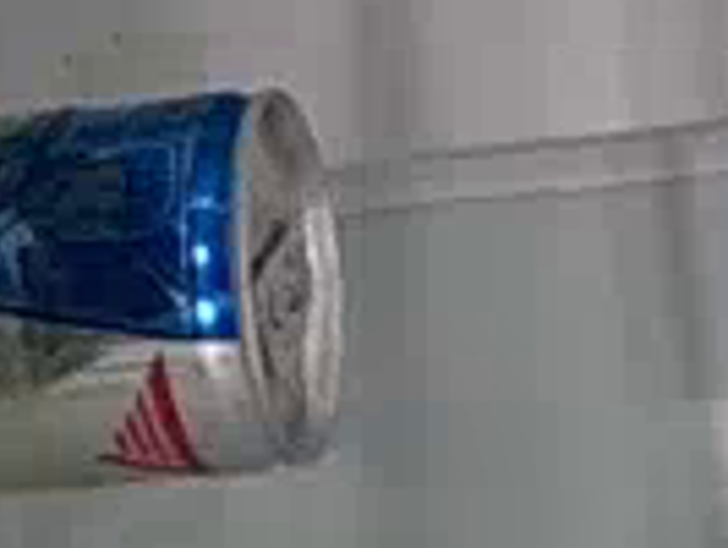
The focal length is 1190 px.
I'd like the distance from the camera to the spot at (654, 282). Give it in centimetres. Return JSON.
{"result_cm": 30.5}
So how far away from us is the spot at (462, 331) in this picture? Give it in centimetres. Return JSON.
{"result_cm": 31.3}
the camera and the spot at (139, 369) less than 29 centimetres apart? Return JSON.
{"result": true}
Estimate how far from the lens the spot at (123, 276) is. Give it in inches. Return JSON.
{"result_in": 5.6}
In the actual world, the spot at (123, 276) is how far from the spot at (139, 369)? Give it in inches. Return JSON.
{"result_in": 0.4}
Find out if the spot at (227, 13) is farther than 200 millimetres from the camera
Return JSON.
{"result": true}
